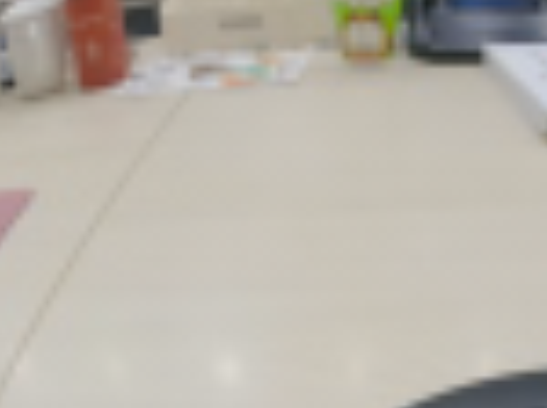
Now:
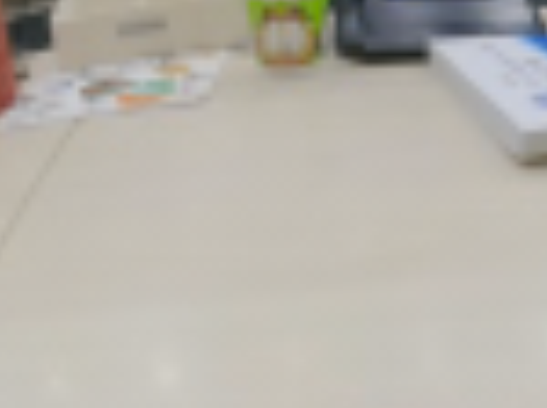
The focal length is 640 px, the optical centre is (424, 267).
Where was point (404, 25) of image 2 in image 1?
[467, 33]
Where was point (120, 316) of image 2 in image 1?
[230, 224]
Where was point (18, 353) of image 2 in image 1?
[147, 245]
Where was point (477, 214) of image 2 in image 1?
[508, 172]
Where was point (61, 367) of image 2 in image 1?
[184, 254]
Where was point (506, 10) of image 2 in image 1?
out of view
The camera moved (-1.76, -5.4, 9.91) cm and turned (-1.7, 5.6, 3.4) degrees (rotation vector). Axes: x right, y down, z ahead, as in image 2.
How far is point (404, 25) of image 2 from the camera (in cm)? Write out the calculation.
Match in image 1: (467, 33)
Lens distortion: too large to triangulate
Depth ≈ 55.5 cm
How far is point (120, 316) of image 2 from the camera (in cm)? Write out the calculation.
Match in image 1: (230, 224)
Lens distortion: too large to triangulate
Depth ≈ 28.0 cm
